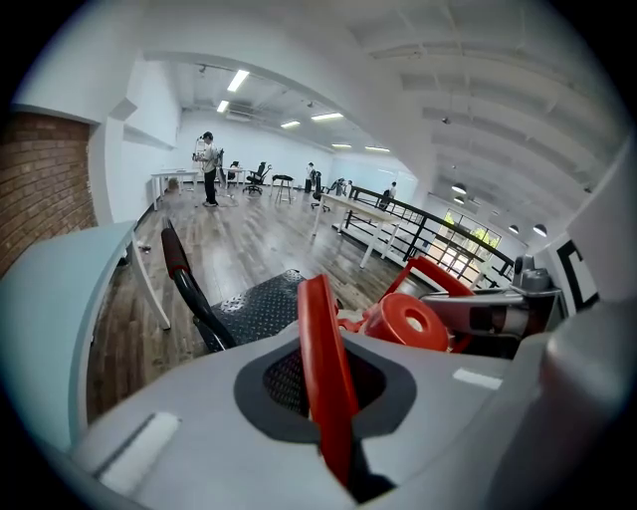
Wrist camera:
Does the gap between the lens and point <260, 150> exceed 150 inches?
Yep
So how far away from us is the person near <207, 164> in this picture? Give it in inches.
I'd say 96.1 inches.
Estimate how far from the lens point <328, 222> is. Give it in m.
The depth is 3.531 meters.
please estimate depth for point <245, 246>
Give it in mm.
About 1811 millimeters.
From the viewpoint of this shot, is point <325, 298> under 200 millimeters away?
Yep
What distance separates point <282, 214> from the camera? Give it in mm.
I'd estimate 3273 millimeters.
